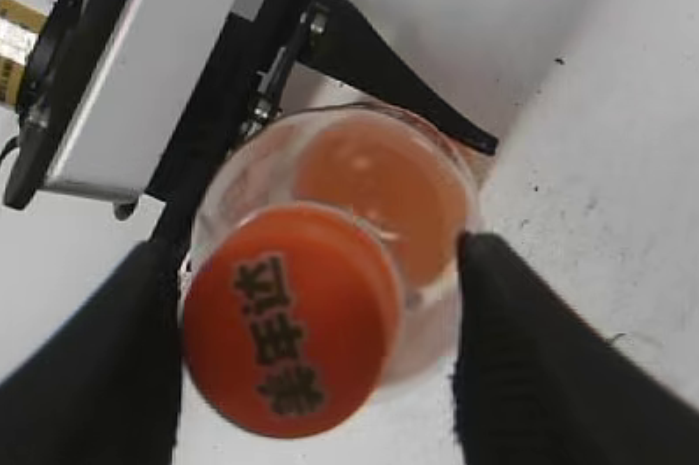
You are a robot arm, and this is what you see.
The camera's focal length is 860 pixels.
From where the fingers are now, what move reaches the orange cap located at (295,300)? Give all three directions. I'd say 0.3cm to the left, 0.3cm up and 0.2cm back.
